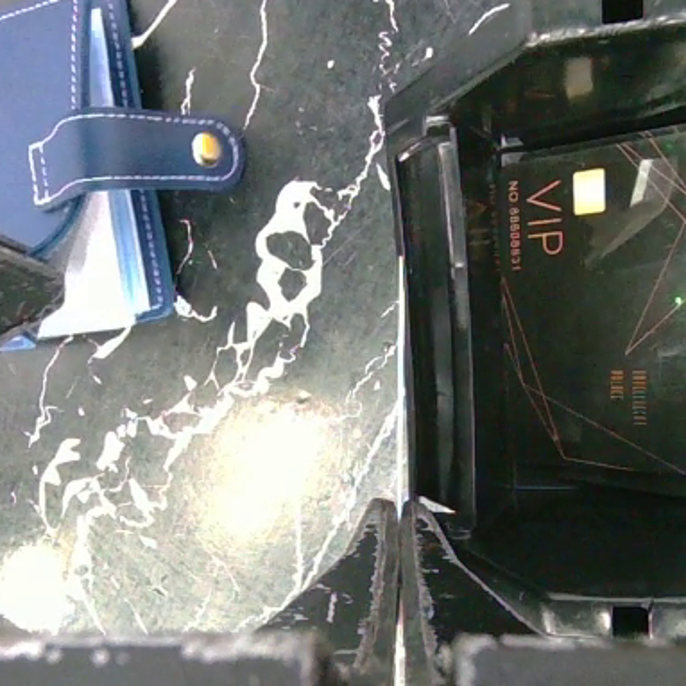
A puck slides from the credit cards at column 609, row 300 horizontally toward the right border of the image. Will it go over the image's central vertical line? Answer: No.
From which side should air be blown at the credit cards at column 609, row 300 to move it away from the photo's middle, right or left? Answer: Left.
